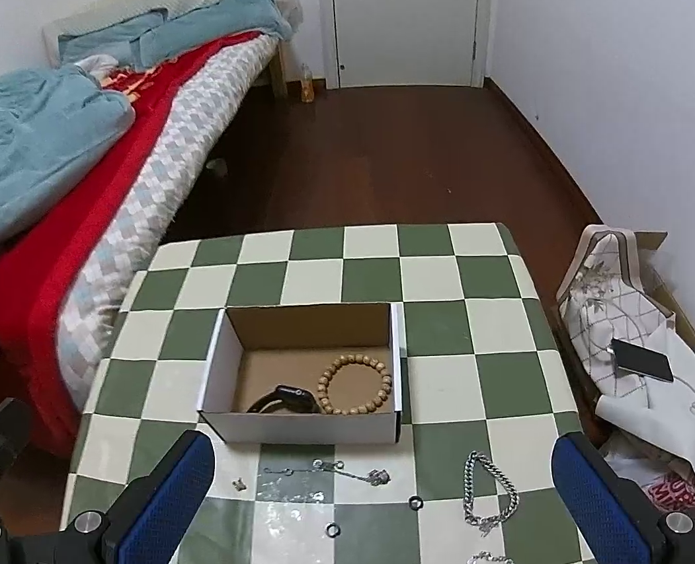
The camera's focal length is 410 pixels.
- point 514,380 depth (from camera) (meters): 0.40
- point 518,201 farther than point 66,339 by (meters): 0.90
- point 286,16 depth estimate (meters): 1.83
- farther object (point 523,95 | point 248,374): point 523,95
- straight-line distance point 523,95 to point 286,16 (meters): 1.29
